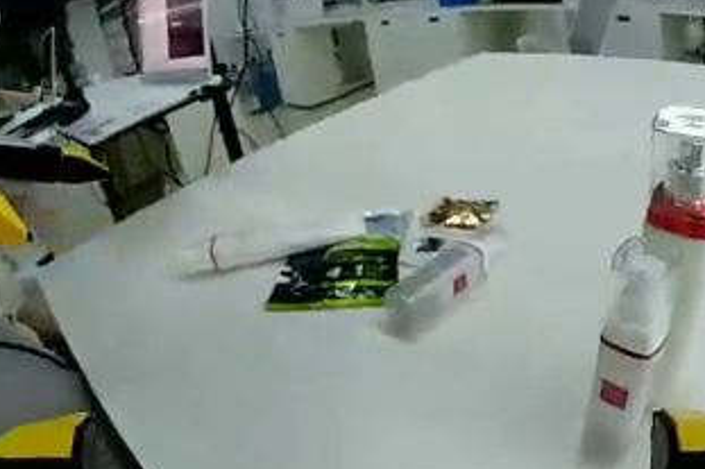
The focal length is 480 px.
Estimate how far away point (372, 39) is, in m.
3.11
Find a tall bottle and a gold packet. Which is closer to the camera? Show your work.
Tall bottle: pixel (685, 220), depth ≈ 18.0 cm
Gold packet: pixel (454, 214), depth ≈ 48.8 cm
Depths: 18.0 < 48.8
Closer to the camera: tall bottle
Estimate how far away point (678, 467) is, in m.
0.07
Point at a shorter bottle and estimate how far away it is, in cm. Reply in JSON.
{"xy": [635, 331], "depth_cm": 17.5}
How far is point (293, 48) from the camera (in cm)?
374.3
